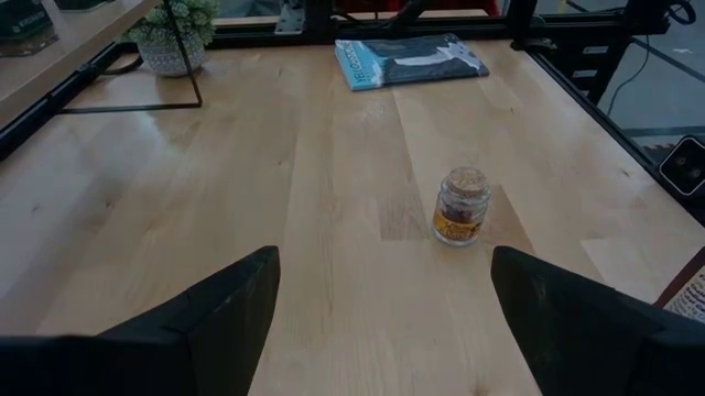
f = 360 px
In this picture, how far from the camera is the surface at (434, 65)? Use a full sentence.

From the viewpoint of this photo, the surface at (434, 65) is 55.0 centimetres away.

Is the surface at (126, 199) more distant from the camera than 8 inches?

Yep.

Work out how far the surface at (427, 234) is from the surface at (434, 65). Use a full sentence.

The distance from the surface at (427, 234) to the surface at (434, 65) is 34.5 centimetres.

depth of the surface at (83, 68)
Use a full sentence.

The surface at (83, 68) lies at roughly 54.6 centimetres from the camera.

